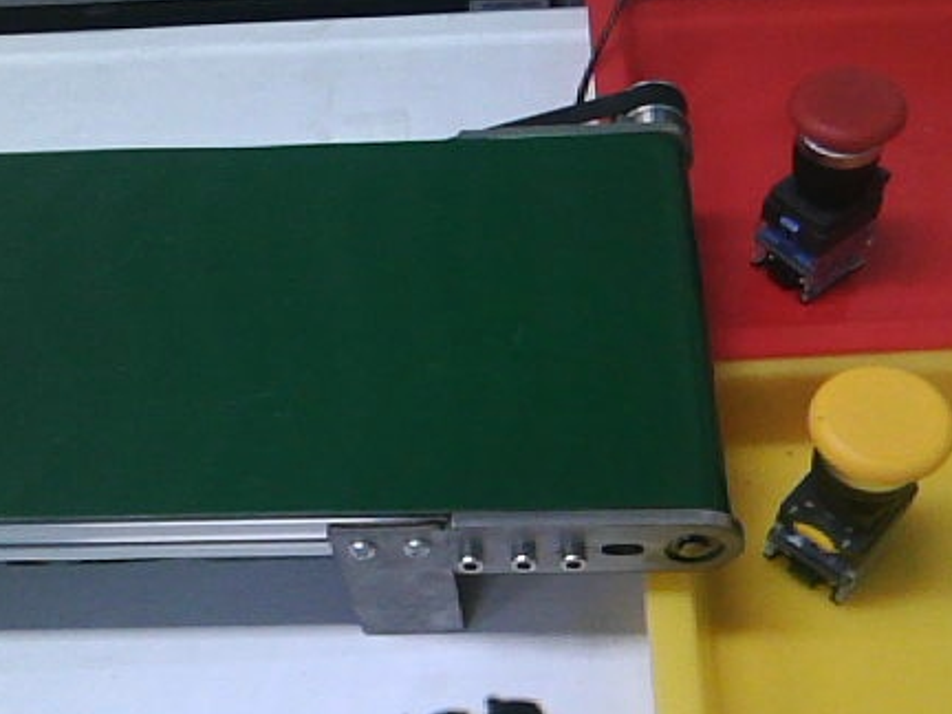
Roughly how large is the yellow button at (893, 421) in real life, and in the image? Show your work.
True span ≈ 3.7 cm
Edges: (817, 447), (946, 404)
Apparent span = √((946 − 817)² + (447 − 404)²) = 136 px
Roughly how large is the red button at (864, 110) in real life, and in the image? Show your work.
True span ≈ 3.7 cm
Edges: (790, 110), (906, 110)
Apparent span = 906 − 790 = 116 px
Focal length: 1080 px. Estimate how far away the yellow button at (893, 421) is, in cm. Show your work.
Distance from the camera = focal length × true span ÷ apparent span = 1080 × 3.7 ÷ 136 = 29.4 cm
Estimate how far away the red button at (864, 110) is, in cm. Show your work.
Distance from the camera = focal length × true span ÷ apparent span = 1080 × 3.7 ÷ 116 = 34.4 cm
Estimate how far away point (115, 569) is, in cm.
37.5
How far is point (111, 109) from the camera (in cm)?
50.1
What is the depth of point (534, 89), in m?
0.493
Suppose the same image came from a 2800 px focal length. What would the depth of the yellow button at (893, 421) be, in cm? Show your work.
Distance from the camera = focal length × true span ÷ apparent span = 2800 × 3.7 ÷ 136 = 76.2 cm
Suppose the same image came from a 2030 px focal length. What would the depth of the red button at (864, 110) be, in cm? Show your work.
Distance from the camera = focal length × true span ÷ apparent span = 2030 × 3.7 ÷ 116 = 64.8 cm
